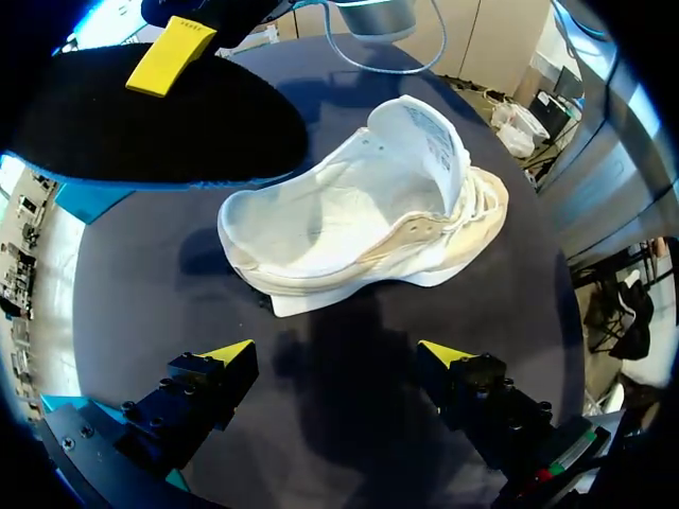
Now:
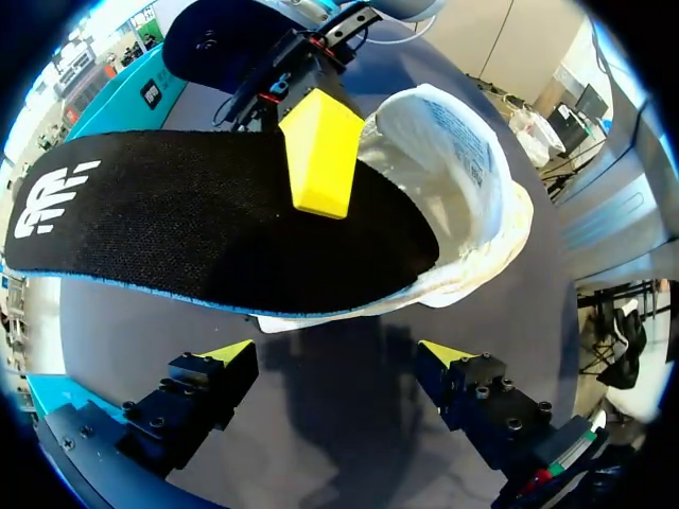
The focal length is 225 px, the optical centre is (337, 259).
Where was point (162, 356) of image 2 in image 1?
hidden
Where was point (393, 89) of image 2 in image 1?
[375, 102]
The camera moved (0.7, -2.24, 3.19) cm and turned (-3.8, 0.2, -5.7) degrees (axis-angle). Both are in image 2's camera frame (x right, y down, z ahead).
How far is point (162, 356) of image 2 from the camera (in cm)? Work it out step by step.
Same point in image 1: hidden, so can't triangulate
Estimated depth ≈ 17.0 cm
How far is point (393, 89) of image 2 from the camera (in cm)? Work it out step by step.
Same point in image 1: (375, 102)
Lens distortion: too large to triangulate
Estimated depth ≈ 27.7 cm
